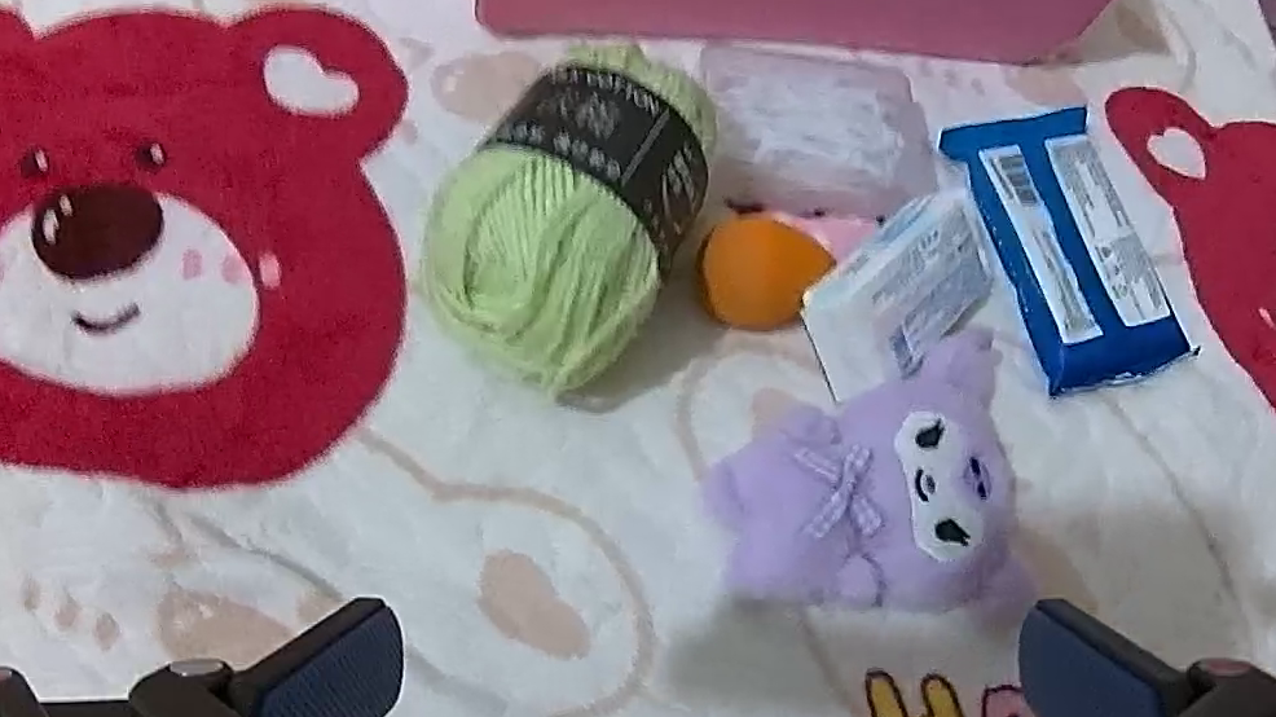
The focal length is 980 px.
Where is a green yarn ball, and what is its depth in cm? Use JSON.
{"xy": [561, 220], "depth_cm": 28.2}
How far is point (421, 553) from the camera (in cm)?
29.7
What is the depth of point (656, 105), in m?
0.306
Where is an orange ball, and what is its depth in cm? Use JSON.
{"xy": [757, 269], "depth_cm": 34.6}
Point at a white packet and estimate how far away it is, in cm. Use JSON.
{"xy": [905, 290], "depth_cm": 35.1}
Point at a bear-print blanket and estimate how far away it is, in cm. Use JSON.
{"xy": [43, 557], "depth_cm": 25.9}
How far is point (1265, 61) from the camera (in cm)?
51.0
